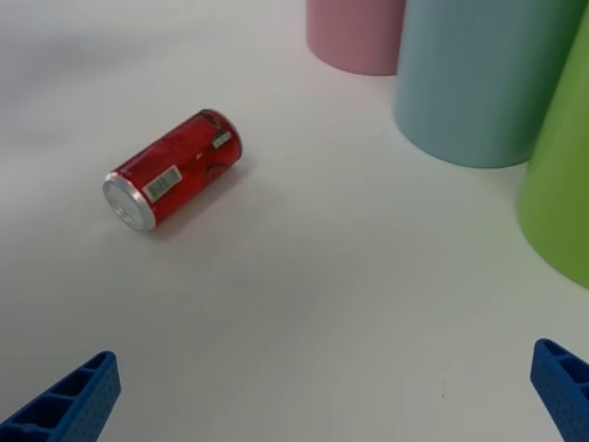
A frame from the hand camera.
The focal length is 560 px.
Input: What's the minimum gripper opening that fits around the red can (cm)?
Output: 4.8 centimetres.
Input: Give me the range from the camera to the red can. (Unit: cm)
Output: 40.2 centimetres.
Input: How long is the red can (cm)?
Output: 11.2 centimetres.
